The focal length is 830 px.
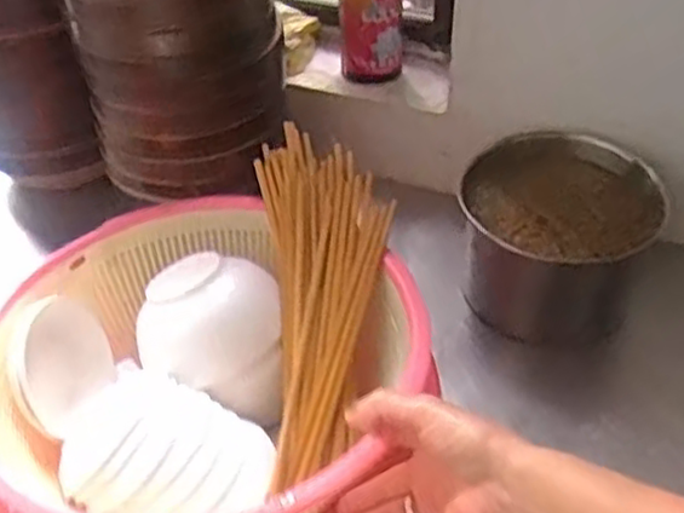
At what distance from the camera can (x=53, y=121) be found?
827 mm

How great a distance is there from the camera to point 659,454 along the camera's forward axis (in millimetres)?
653

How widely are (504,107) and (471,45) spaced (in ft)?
0.286

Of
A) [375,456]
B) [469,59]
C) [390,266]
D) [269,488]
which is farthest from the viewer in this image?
[469,59]

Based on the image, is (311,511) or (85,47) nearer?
(311,511)

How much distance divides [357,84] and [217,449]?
0.477m

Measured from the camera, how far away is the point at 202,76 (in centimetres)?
70.5

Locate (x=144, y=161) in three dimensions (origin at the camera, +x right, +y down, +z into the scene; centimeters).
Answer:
(-18.3, -8.8, 77.2)

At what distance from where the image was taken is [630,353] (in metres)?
0.730

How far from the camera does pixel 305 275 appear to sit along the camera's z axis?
1.986 ft

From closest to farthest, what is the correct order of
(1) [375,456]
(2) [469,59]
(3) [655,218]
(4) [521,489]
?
(4) [521,489], (1) [375,456], (3) [655,218], (2) [469,59]

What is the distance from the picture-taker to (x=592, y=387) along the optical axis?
70.7 cm

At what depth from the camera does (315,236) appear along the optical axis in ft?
2.024

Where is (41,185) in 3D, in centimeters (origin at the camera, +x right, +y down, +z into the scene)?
(-32.0, -7.5, 89.0)

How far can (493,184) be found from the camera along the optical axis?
0.738 metres

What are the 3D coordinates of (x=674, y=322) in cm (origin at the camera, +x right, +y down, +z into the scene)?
(30.4, 6.0, 74.8)

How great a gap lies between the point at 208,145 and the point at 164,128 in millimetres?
42

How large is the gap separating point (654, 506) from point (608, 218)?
0.356m

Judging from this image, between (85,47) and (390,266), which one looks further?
(85,47)

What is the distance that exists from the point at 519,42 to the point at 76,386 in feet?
1.697

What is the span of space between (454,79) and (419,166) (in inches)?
4.12

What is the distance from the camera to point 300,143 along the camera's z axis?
2.177 feet
